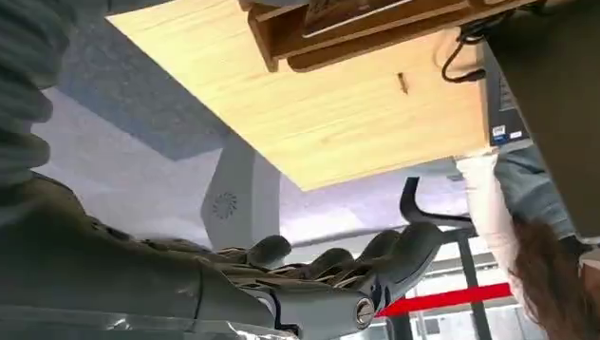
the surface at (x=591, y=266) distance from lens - 75.9 cm.
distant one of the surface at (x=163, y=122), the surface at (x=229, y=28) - The surface at (x=163, y=122).
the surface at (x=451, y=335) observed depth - 325.4 cm.
